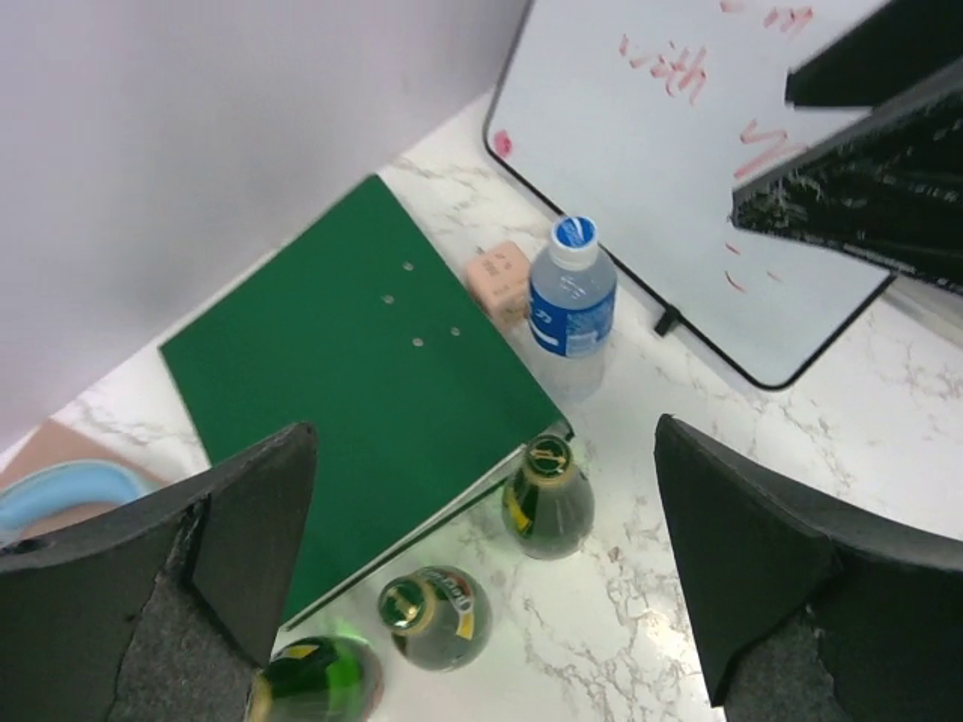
Switching sharp focus from the bottle cap @ 574,248 to the small pink block @ 497,274, should the focus distance move nearer or farther?
[1] nearer [2] farther

[2] farther

Suppose a leash fixed at the camera lets a toy go as far as the small pink block @ 497,274 at most. Could the toy get to the bottle cap @ 574,248?
[1] yes [2] no

[1] yes

